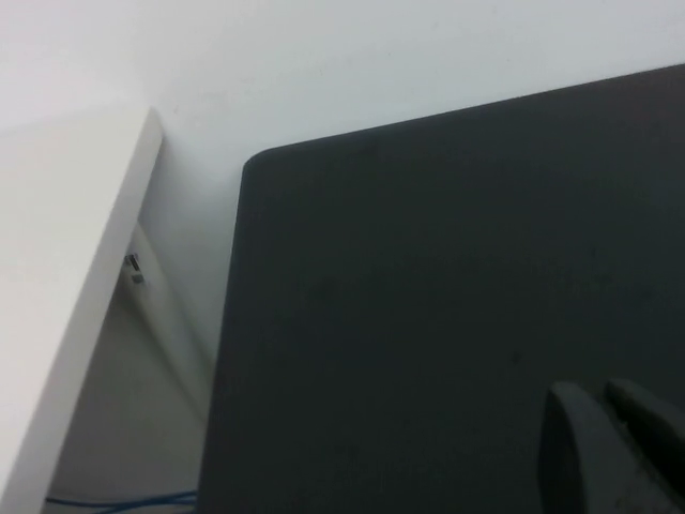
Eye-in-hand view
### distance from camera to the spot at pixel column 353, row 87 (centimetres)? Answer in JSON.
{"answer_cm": 68.4}

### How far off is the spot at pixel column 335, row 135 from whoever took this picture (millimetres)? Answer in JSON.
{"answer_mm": 712}

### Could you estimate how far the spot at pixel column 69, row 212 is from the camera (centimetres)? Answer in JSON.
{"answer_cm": 56.1}

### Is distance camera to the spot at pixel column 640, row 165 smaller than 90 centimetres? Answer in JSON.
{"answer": true}

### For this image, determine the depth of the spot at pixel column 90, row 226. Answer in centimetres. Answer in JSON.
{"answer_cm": 53.6}

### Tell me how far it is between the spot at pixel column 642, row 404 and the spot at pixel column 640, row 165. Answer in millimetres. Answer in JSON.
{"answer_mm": 520}

